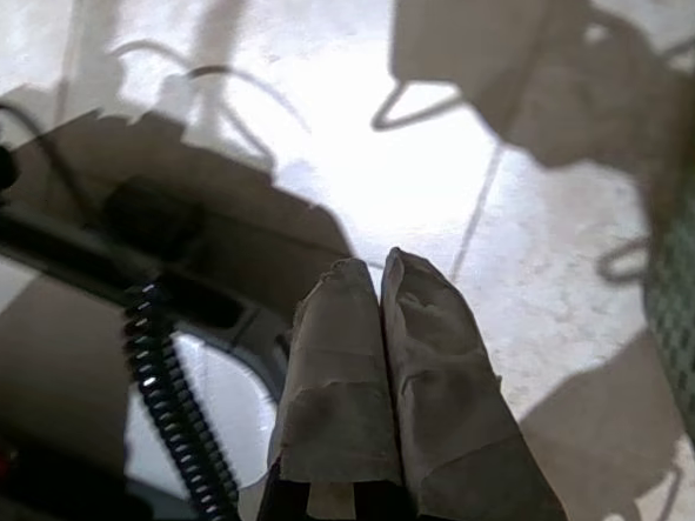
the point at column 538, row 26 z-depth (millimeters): 554
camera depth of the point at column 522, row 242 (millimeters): 590
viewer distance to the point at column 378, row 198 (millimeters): 592
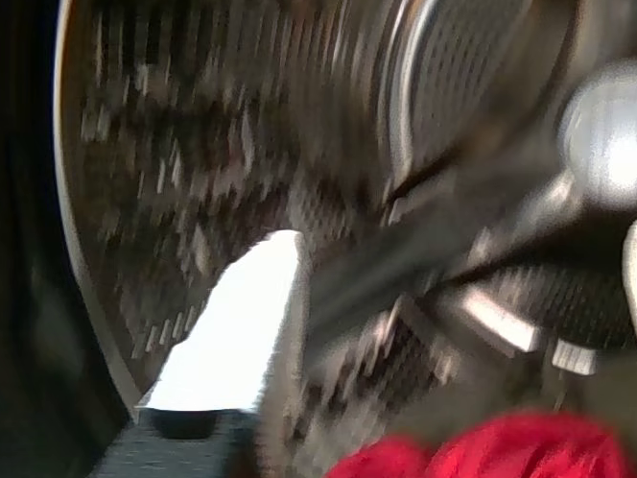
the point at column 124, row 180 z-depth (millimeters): 359
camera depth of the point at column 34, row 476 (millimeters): 281
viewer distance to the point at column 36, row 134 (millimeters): 308
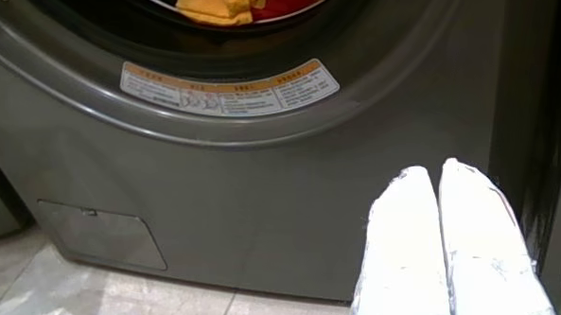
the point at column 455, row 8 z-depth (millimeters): 487
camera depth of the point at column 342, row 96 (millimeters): 609
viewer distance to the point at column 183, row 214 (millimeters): 792
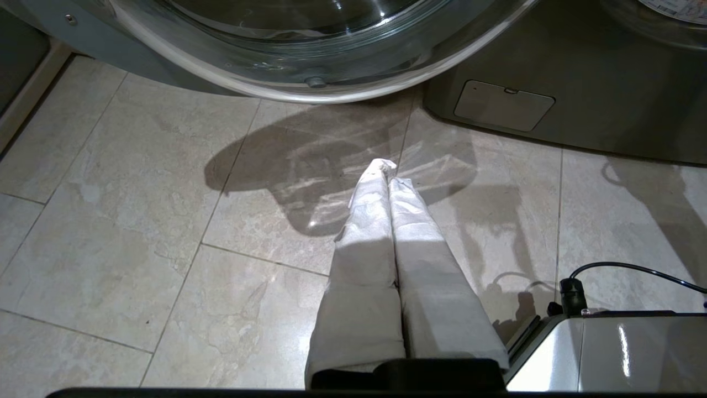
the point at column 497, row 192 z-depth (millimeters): 742
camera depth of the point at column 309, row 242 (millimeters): 706
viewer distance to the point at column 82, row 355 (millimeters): 636
